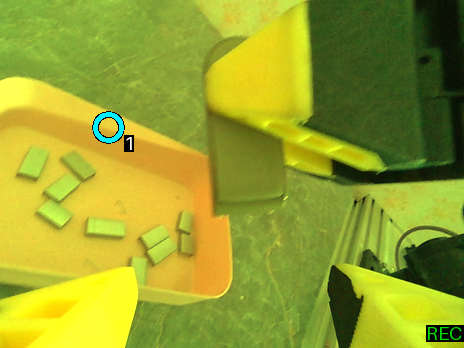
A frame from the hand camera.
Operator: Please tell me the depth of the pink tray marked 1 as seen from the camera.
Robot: 0.232m
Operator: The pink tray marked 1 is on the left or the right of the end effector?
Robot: Left
